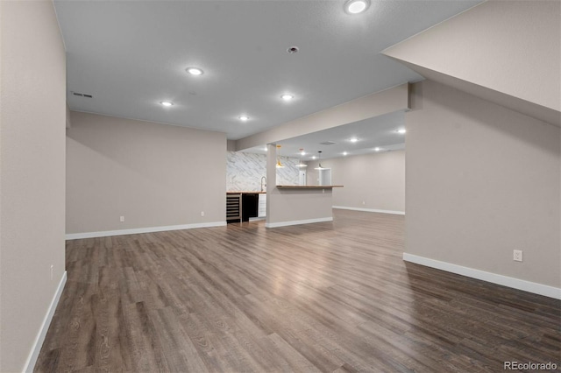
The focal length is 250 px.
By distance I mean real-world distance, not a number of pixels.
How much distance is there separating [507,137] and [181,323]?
369 centimetres

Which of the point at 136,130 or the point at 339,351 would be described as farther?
the point at 136,130

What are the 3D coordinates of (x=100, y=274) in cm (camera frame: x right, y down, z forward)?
(-217, 106, 302)

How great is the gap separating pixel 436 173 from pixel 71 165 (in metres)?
6.44

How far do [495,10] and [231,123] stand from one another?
189 inches

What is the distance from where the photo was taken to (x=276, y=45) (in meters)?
2.65

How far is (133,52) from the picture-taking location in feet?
9.14

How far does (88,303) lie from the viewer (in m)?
2.29

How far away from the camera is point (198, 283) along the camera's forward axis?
9.04 ft

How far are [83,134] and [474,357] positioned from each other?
6.65 m

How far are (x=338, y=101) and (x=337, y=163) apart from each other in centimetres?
734

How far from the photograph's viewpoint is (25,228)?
4.71 feet

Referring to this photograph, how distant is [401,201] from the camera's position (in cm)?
919

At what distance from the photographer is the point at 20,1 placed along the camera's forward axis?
135 centimetres

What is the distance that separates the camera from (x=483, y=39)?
2076 mm

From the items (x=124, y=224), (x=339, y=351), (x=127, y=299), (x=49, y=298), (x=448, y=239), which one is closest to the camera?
(x=339, y=351)

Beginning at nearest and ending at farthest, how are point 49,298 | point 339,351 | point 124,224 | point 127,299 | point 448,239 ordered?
1. point 339,351
2. point 49,298
3. point 127,299
4. point 448,239
5. point 124,224

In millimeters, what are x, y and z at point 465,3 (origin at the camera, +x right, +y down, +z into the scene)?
(1538, -1516, 2074)

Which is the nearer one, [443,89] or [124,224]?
[443,89]

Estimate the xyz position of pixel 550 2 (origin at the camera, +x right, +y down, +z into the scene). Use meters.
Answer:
(1.90, -1.30, 1.76)

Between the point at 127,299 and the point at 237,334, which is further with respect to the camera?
the point at 127,299

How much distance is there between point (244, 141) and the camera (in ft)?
24.9

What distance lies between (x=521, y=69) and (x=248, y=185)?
7846mm
